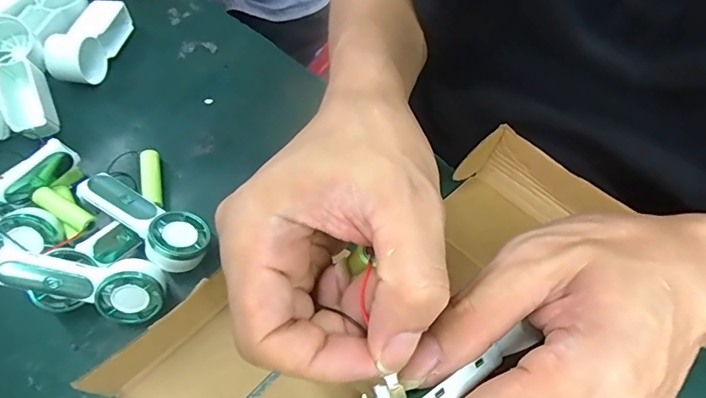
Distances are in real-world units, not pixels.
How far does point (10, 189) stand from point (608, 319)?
37.2 centimetres

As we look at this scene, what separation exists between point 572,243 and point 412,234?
2.45 inches

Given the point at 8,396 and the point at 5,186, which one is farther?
the point at 5,186

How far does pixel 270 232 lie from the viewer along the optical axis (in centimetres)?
15.7

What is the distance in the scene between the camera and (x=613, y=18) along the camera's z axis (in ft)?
0.745

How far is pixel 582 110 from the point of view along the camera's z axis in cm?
29.2

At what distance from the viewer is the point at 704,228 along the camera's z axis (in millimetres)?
185

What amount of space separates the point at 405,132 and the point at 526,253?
0.063 m

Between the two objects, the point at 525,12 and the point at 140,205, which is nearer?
the point at 525,12

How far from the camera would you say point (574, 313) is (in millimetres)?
153

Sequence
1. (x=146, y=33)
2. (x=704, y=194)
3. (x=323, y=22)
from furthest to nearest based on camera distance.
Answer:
(x=323, y=22), (x=146, y=33), (x=704, y=194)

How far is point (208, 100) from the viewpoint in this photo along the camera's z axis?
1.360ft

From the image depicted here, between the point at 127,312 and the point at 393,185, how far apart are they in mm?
224

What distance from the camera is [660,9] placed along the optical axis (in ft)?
0.689

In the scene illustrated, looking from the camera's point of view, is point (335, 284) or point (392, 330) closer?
point (392, 330)

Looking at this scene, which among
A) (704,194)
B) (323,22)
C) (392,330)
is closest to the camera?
(392,330)

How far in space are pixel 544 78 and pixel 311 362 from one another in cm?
23.4

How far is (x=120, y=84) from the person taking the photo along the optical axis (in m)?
0.426

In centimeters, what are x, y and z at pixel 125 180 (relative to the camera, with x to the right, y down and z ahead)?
(-18.1, -1.5, 38.1)

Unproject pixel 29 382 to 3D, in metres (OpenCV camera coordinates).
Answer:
(-0.201, 0.114, 0.300)

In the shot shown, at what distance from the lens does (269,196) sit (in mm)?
161

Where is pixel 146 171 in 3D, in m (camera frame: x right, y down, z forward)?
(-0.158, -0.021, 0.365)

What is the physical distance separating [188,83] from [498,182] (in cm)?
28.4
